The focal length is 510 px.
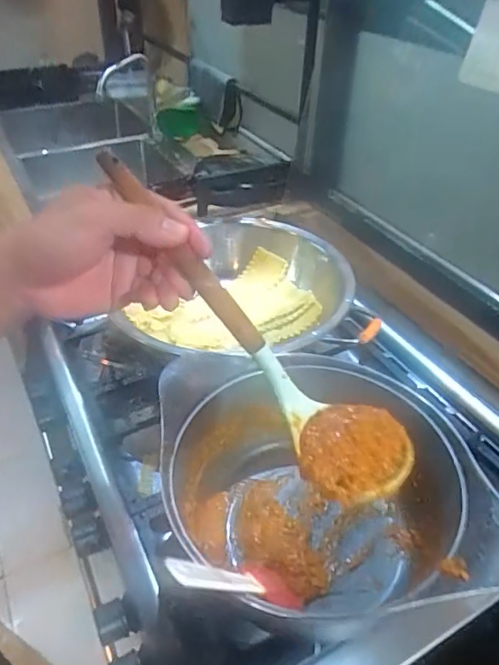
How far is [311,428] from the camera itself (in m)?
0.37

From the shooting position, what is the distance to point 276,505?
0.59 meters

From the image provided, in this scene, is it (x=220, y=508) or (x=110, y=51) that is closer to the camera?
(x=220, y=508)

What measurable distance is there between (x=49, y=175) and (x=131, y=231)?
1.17m

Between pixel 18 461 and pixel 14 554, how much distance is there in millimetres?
318

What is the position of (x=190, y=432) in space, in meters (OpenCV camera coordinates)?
(-0.066, 0.113, 0.571)

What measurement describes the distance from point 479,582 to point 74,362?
68.0cm

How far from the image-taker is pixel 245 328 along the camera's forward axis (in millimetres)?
364

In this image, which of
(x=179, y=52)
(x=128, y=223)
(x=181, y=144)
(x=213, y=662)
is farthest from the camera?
(x=179, y=52)

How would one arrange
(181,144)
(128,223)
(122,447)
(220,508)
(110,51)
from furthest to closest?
(110,51)
(181,144)
(122,447)
(220,508)
(128,223)

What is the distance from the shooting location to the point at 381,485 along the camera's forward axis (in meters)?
0.33

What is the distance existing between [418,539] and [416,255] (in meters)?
0.55

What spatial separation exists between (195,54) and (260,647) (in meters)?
1.54

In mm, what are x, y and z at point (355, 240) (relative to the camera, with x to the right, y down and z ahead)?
(213, -184, 1020)

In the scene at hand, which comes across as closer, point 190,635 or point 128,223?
point 128,223

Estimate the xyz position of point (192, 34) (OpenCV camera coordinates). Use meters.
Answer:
(-0.174, -0.911, 1.557)

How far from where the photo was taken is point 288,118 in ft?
3.62

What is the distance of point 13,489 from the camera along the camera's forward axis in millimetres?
1582

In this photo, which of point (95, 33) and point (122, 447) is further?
point (95, 33)

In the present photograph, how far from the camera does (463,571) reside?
41.2cm

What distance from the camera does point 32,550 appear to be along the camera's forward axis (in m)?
1.45

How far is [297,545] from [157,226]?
1.247ft

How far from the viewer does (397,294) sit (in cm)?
93.6
